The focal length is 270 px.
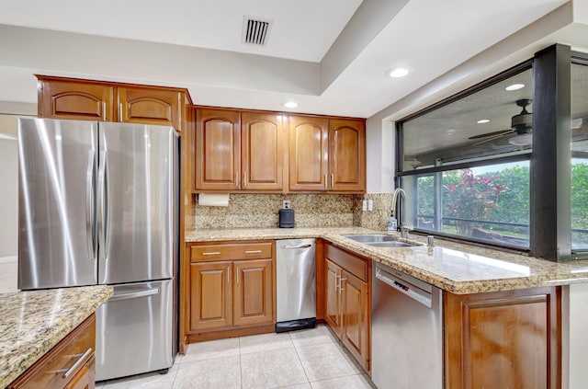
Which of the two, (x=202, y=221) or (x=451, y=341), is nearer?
(x=451, y=341)

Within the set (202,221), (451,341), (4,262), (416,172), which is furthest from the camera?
(4,262)

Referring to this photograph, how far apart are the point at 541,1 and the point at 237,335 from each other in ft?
10.1

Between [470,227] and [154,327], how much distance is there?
2506 millimetres

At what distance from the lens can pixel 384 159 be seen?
2.84 metres

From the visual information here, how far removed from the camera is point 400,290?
1.50 m

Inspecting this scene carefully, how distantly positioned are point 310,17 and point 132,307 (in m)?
2.38

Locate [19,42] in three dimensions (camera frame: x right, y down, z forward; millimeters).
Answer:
(-1900, -1050, 1837)

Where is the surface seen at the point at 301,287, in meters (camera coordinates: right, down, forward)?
(0.08, 0.91, 2.61)

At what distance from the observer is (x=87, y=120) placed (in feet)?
6.59

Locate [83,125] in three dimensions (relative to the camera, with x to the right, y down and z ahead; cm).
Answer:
(-145, -48, 183)

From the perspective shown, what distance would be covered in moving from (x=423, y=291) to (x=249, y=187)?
6.35ft

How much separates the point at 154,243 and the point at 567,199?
2.57 m

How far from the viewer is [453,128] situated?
2201 millimetres

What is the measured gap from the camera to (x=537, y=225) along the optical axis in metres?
1.48

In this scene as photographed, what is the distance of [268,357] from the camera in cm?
218

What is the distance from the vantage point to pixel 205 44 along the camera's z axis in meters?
2.08

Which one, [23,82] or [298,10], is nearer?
[298,10]

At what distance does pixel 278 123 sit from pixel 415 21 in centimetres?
171

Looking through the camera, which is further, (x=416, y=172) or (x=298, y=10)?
(x=416, y=172)

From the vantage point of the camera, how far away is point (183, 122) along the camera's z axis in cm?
225

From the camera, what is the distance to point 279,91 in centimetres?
230

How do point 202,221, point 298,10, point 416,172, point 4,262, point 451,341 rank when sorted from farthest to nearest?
point 4,262
point 202,221
point 416,172
point 298,10
point 451,341
